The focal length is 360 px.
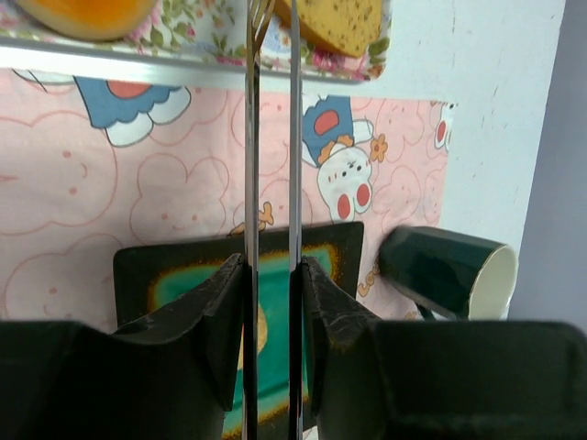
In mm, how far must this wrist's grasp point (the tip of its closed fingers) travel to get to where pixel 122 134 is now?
134

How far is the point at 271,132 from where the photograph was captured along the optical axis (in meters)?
0.274

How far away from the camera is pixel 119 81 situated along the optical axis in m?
0.207

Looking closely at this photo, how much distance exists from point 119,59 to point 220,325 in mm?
183

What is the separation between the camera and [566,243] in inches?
24.02

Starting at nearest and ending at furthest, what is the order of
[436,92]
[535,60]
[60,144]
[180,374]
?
[180,374] → [60,144] → [436,92] → [535,60]

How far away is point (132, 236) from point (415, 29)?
0.315m

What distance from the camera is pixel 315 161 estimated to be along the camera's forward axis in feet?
0.998

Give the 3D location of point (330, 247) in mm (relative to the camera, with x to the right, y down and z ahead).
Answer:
(38, 20, 313)

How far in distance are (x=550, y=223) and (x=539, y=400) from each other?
0.738m

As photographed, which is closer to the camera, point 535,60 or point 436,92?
point 436,92

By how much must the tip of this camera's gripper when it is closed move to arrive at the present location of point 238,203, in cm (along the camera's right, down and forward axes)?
(-3.1, -3.2, 12.2)

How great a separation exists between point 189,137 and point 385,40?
0.187 meters

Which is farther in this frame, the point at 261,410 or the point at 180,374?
the point at 261,410

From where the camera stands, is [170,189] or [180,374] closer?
[180,374]

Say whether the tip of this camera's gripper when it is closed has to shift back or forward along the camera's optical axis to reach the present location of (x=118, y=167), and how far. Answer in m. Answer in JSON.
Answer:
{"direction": "forward", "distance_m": 0.069}

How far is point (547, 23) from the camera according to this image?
49.0 cm

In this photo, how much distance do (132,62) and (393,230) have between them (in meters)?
0.290

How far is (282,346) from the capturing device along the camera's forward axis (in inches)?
12.62

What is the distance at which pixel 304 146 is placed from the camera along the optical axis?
293 mm

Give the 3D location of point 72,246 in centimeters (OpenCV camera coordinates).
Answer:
(-12.8, 1.4, 21.3)

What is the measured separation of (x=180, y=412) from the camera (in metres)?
0.066

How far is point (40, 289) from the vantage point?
0.684 feet

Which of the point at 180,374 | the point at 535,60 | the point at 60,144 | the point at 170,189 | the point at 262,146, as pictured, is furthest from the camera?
the point at 535,60

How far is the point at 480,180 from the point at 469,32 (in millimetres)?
183

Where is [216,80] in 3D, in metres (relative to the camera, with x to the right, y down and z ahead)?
(-0.047, -0.096, 0.240)

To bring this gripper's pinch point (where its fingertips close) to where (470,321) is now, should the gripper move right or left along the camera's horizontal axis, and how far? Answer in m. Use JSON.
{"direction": "right", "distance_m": 0.023}
